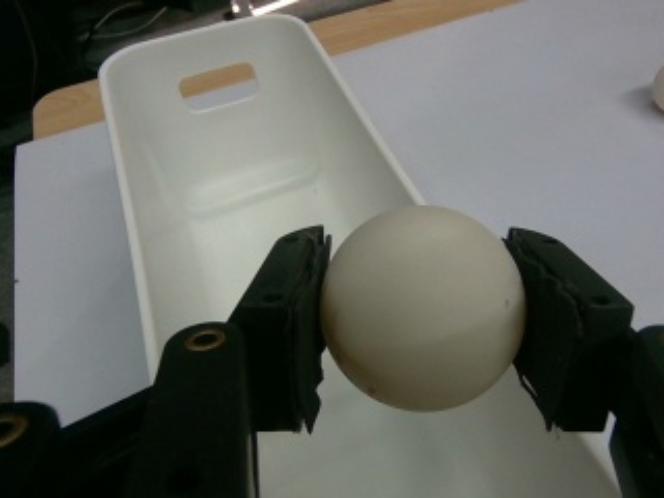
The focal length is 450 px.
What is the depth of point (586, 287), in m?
0.078
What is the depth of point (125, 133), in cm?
19.5
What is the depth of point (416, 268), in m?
0.082
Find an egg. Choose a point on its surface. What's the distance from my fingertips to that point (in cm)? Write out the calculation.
Where the fingertips would meet: at (411, 279), depth ≈ 11.4 cm
Egg: at (424, 297), depth ≈ 8.0 cm
Ahead = object depth − fingertip depth = 8.0 − 11.4 = -3.4 cm
Right of the fingertips ≈ -0.1 cm
Down from the fingertips ≈ 0.1 cm
Distance = √(ahead² + right² + down²) = √((-3.4)² + (-0.1)² + 0.1²) = 3.4 cm
